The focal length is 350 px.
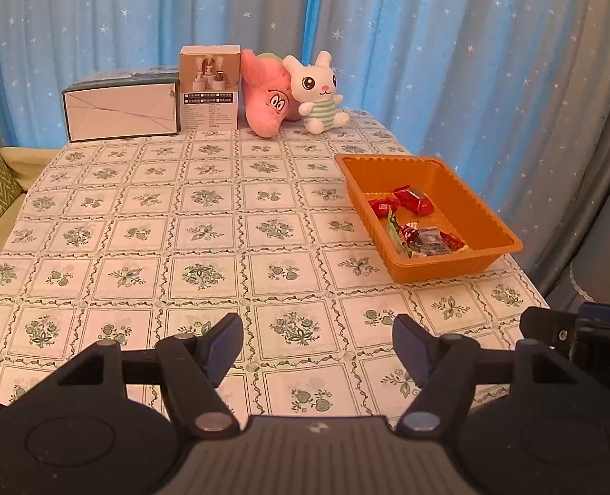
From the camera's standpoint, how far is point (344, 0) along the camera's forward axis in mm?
781

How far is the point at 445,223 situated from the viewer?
582 millimetres

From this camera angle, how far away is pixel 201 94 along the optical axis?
2.350 ft

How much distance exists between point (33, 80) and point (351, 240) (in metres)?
1.345

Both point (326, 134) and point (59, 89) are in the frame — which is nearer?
point (326, 134)

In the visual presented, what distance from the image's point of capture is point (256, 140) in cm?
74.4

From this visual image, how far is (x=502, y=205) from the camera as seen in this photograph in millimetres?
1255

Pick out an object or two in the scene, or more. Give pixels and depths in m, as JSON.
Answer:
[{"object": "green floral checked cloth", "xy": [213, 238], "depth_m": 0.496}, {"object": "flat white box", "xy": [121, 112], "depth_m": 0.675}, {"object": "white bunny plush", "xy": [318, 93], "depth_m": 0.743}, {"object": "pink plush", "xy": [268, 98], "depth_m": 0.756}, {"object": "upright small box", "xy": [209, 88], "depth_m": 0.712}, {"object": "orange tray", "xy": [479, 214], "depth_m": 0.518}]

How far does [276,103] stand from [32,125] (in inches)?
43.22

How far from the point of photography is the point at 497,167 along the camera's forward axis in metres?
1.158

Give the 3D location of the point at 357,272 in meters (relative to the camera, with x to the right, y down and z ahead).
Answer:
(0.070, 0.034, 0.470)

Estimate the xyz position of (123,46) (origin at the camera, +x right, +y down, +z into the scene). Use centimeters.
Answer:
(-58.0, -62.5, 88.5)

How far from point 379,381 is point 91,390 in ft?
1.073

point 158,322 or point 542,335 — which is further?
point 158,322

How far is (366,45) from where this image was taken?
873 mm

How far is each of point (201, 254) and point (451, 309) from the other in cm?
33.9

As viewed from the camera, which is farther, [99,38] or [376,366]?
[99,38]

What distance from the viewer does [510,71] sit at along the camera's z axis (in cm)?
90.5
